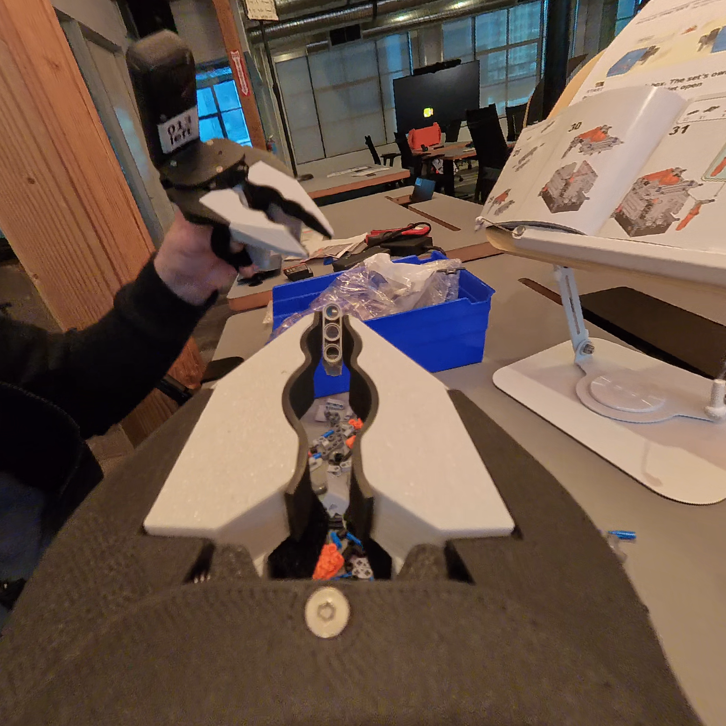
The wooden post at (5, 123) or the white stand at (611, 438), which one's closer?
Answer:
The white stand, by the look of it.
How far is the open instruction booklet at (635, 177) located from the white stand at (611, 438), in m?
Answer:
Roughly 0.228 metres in a straight line.
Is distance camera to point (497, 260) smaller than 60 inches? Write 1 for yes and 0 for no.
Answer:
1
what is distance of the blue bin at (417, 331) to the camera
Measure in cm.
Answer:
46.6 centimetres from the camera.
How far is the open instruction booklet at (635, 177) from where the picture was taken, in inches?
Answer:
It's about 12.9 inches away.
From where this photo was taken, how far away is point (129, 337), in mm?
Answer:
The depth is 392 millimetres.
